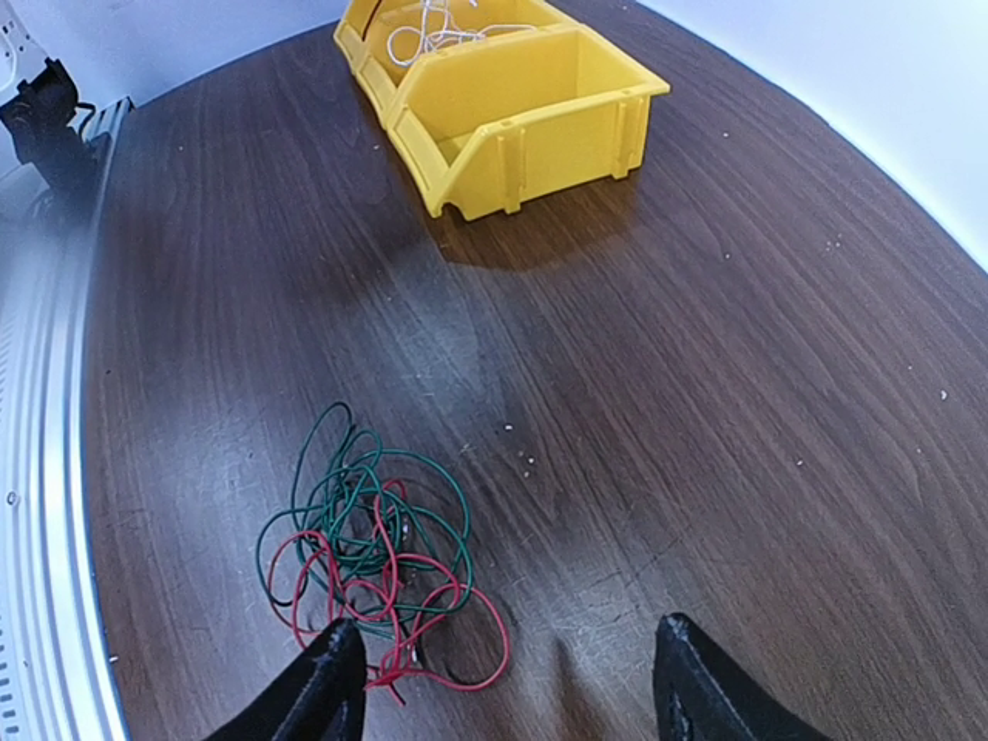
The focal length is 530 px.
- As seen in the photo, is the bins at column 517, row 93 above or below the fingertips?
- above
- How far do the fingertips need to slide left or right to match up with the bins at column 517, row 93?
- 0.011 m to the right
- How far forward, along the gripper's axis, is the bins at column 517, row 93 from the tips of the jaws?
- 0.386 m
